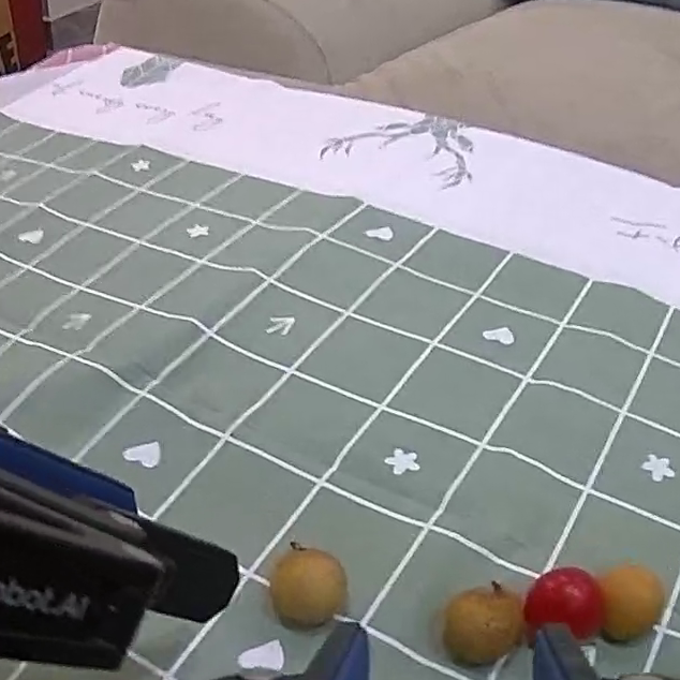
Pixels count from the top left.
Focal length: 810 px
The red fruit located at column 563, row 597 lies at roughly 25.8 cm from the camera.
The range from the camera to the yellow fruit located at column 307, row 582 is 25.7 cm.
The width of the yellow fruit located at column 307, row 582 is 2.6 cm.
